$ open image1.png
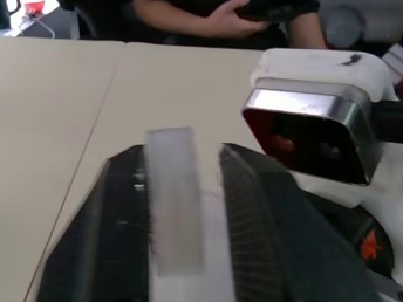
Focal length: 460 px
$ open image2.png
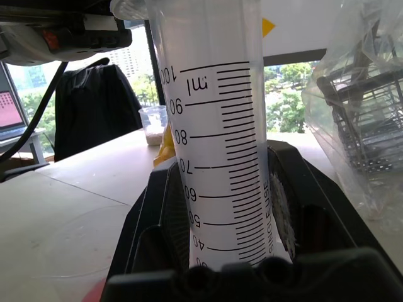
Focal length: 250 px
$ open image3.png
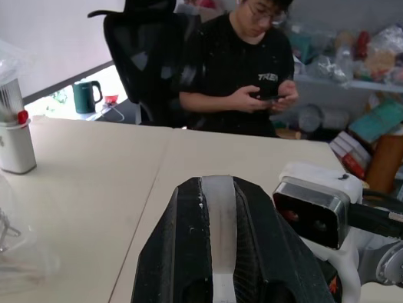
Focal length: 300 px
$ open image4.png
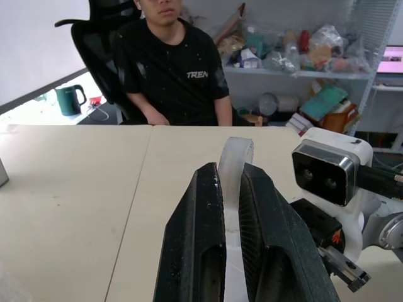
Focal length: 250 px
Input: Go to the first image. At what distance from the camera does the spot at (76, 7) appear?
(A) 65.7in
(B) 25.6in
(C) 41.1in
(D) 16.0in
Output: C
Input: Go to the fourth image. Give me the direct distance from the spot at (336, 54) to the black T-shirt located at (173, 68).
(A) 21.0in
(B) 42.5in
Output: B
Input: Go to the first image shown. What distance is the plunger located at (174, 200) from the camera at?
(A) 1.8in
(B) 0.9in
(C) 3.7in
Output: C
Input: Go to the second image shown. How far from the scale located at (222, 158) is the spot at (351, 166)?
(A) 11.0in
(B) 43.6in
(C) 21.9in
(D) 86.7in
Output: A
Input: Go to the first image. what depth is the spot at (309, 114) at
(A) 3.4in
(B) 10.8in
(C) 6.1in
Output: C
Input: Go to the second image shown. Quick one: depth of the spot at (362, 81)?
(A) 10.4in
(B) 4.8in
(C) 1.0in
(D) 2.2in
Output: A
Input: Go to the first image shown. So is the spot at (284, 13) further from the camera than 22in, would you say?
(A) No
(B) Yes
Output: B
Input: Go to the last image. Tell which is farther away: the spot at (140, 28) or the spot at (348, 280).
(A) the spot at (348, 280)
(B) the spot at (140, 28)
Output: B
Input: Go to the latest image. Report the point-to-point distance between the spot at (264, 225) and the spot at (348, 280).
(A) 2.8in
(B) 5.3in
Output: B
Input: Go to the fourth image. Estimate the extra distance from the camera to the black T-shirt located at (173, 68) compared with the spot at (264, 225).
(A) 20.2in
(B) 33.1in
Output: B
